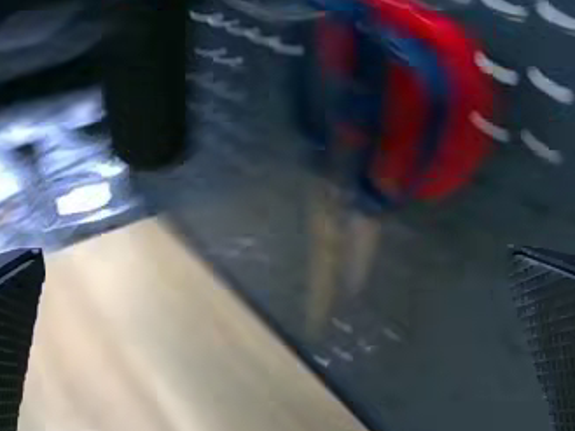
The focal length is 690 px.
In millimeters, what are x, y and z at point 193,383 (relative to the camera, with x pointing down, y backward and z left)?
(120, -495, 69)

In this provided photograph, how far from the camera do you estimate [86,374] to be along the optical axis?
1.664ft

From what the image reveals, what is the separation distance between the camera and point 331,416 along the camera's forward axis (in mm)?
463

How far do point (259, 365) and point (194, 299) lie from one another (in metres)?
0.102

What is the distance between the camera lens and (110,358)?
52.2 centimetres

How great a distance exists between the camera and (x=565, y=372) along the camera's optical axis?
0.097m

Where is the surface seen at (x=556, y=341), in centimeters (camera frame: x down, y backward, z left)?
(1.7, -9.9, -3.6)

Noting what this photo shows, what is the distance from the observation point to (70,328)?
555mm

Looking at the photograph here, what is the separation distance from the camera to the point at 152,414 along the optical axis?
1.533 ft

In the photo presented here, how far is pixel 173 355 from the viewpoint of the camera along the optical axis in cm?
52.1

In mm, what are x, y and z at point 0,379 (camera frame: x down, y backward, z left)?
(20, -81, 35)

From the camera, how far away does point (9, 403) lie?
84 millimetres

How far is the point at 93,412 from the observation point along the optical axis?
47.1 centimetres
